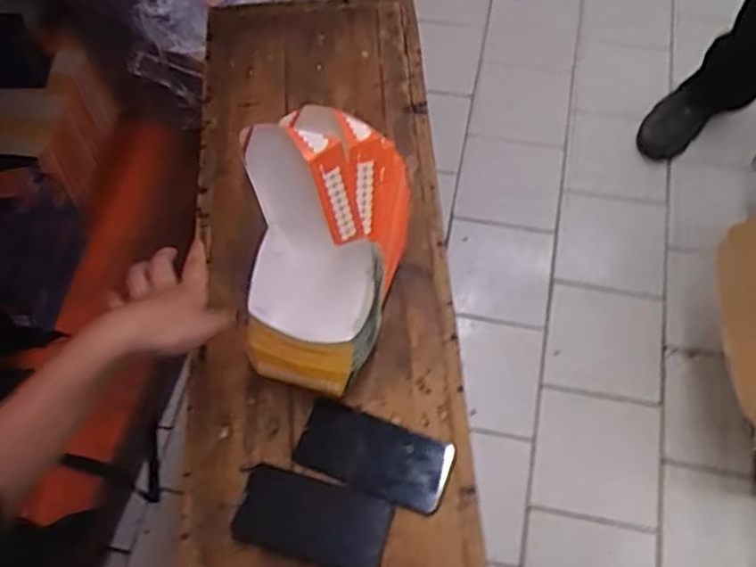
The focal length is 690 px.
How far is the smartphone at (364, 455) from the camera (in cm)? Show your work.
Edges: (304, 430), (447, 483)
Actual size parallel to the image plane ≈ 15.7 cm
Size in the image = √((447 - 304)² + (483 - 430)²) = 153 px
Depth = focal length × actual size / size in the image = 690 × 15.7 / 153 = 70.8 cm
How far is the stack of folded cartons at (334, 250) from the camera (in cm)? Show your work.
Edges: (322, 105), (333, 395)
Actual size parallel to the image plane ≈ 28.3 cm
Size in the image = √((333 - 322)² + (395 - 105)²) = 290 px
Depth = focal length × actual size / size in the image = 690 × 28.3 / 290 = 67.3 cm
